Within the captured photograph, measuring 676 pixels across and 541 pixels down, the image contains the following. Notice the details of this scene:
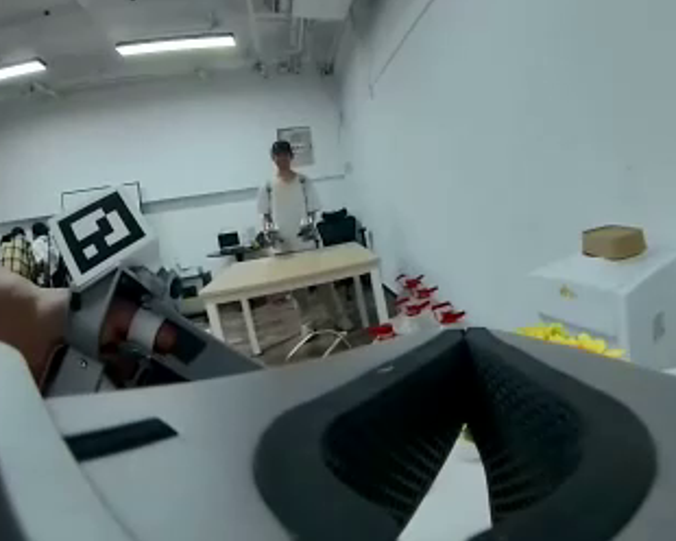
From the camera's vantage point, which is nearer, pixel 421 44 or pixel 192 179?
pixel 421 44

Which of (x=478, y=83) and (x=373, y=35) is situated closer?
(x=478, y=83)

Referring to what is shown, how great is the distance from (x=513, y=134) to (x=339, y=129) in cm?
437.0

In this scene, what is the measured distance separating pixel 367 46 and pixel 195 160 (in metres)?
3.196

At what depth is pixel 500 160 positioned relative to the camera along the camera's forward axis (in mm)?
1233

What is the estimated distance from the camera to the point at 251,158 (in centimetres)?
500.4

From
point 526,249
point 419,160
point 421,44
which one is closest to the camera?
point 526,249

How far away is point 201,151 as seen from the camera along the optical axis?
192.70 inches

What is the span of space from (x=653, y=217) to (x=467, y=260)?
1194mm

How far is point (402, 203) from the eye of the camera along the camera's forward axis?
2694 millimetres

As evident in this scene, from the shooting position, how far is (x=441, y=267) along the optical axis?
7.182ft

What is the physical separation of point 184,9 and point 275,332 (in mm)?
3815

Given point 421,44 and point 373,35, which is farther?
point 373,35

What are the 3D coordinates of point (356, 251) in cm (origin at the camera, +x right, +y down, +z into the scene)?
(13.4, -13.5, 254.2)

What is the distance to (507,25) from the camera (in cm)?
92.5

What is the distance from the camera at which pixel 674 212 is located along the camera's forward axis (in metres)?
0.526

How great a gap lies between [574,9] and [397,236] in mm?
2494

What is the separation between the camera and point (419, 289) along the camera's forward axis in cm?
225.3

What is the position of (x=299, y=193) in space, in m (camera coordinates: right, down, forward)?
(-0.359, -0.678, 3.044)

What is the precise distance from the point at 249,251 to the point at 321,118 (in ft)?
7.691

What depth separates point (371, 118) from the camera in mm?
3079

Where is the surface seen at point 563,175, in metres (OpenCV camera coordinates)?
(0.744, -0.290, 0.893)

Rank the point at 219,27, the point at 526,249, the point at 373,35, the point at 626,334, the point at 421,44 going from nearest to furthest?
the point at 626,334 → the point at 526,249 → the point at 421,44 → the point at 373,35 → the point at 219,27
